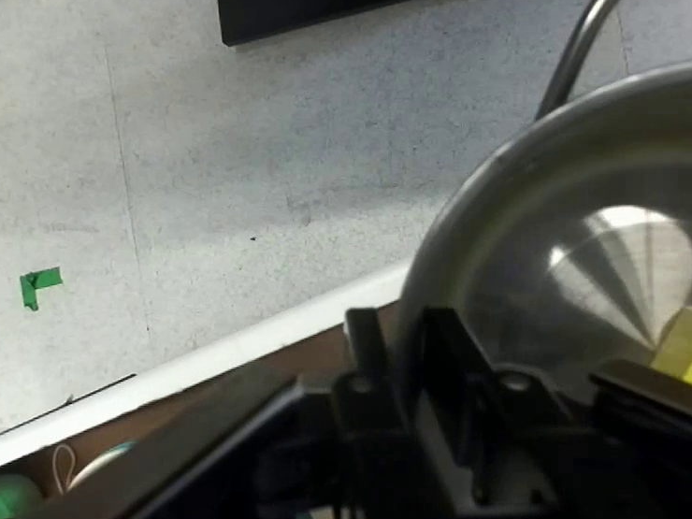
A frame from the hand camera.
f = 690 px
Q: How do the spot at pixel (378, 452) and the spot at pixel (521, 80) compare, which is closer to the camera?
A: The spot at pixel (378, 452).
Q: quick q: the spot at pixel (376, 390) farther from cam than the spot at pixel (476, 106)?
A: Nope.
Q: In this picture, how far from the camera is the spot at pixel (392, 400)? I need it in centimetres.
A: Approximately 12.8 centimeters.
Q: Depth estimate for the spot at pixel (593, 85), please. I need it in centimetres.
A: Approximately 76.5 centimeters.
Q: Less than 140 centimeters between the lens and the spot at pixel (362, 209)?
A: Yep.
